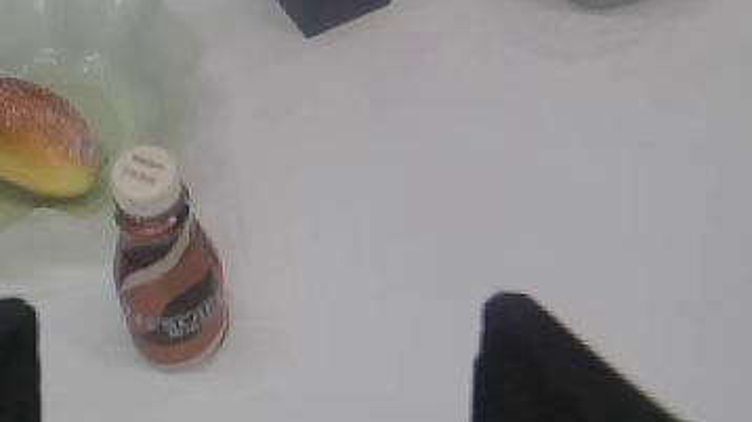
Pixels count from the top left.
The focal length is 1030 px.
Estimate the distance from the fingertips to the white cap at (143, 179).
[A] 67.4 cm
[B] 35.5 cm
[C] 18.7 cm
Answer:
[B] 35.5 cm
